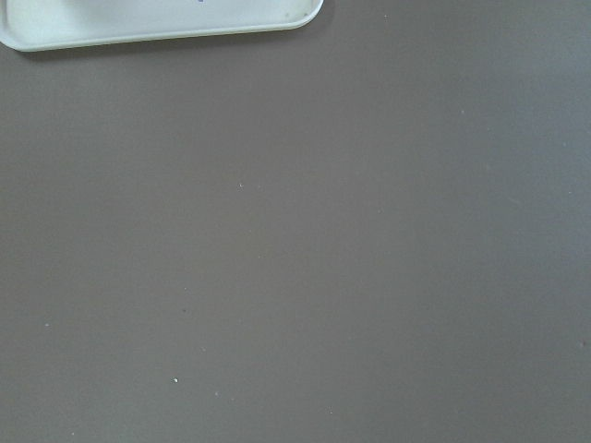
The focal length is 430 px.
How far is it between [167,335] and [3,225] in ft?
0.59

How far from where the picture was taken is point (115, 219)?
1.269ft

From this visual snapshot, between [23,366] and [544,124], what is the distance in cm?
51.3

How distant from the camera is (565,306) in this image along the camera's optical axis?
374mm

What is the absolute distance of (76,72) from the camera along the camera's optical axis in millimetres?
397

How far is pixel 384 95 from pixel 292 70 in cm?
8.7

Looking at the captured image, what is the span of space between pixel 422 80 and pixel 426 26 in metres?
0.05

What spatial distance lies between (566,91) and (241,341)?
1.206 ft

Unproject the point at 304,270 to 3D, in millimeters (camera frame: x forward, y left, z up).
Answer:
(381, -7, -42)

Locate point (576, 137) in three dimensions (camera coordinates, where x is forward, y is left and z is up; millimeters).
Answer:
(384, -252, 77)

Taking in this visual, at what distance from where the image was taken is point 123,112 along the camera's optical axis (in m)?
0.39

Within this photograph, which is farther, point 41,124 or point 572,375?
point 41,124

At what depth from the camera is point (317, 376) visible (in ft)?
1.23

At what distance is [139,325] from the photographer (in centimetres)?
38.0

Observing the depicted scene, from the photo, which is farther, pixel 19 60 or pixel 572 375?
pixel 19 60

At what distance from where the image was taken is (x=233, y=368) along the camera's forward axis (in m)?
0.38

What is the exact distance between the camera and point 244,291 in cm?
38.1

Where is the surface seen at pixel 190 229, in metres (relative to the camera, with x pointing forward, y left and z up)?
(0.385, 0.094, -0.005)

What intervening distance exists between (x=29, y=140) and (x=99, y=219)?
0.10m

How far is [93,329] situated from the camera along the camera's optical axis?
1.249ft
